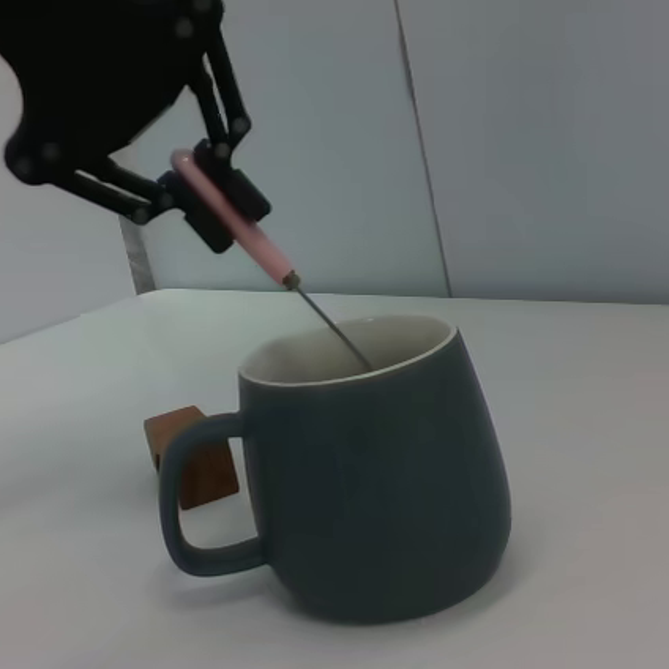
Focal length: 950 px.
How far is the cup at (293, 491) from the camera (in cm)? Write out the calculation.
Physical size: about 12.2 cm
Endpoints: (162, 523), (498, 442)
Size in pixels = sqrt((498 - 162)^2 + (523 - 442)^2) = 346 px
Distance from the camera = focal length * physical size / size in pixels = 950 * 12.2 / 346 = 33.5 cm
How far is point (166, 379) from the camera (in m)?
0.68
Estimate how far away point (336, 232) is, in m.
0.80
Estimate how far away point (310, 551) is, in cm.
32.6
